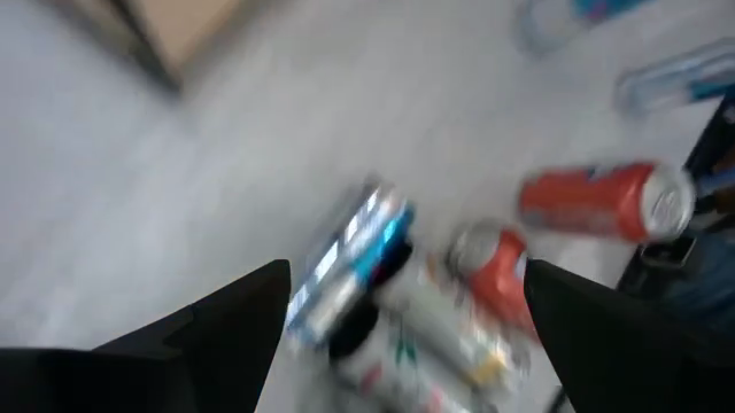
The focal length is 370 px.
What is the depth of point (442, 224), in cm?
34.8
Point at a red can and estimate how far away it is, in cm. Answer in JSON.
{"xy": [488, 256], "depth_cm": 31.6}
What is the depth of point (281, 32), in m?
0.293
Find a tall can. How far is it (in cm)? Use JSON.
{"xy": [626, 201], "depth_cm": 27.5}
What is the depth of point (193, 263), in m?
0.277
